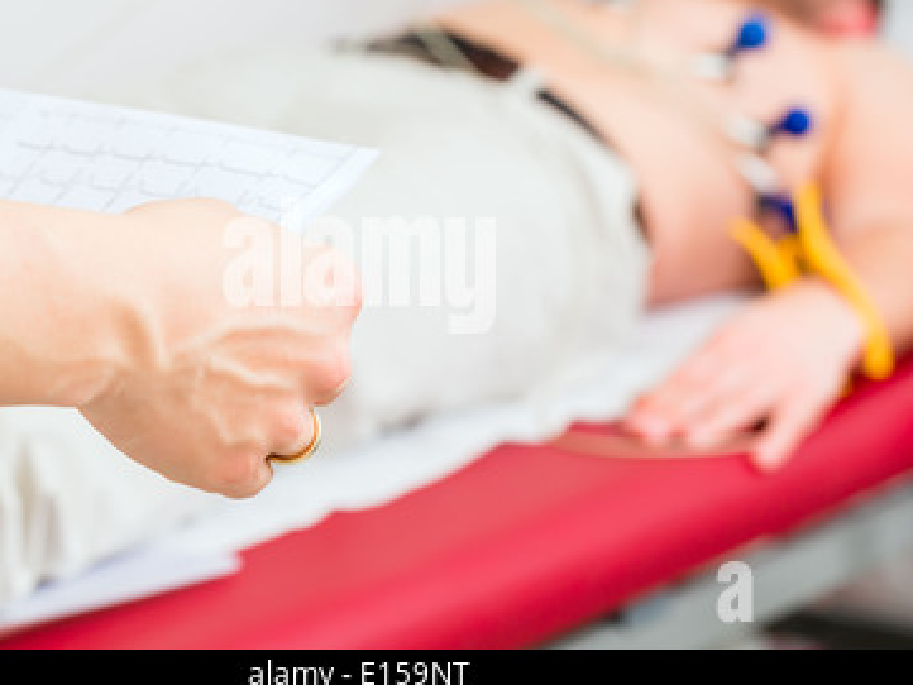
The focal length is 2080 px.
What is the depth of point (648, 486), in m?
1.043
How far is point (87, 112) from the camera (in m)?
0.777
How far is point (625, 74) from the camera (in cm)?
133.9
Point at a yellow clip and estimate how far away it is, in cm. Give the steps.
Pixel: (818, 264)
Edges: (744, 218), (894, 370)
Apparent size = sqrt((894 - 744)^2 + (370 - 218)^2) = 214 px
True size: about 13.0 cm
Depth = focal length * true size / apparent size = 2080 * 13.0 / 214 = 126.4 cm
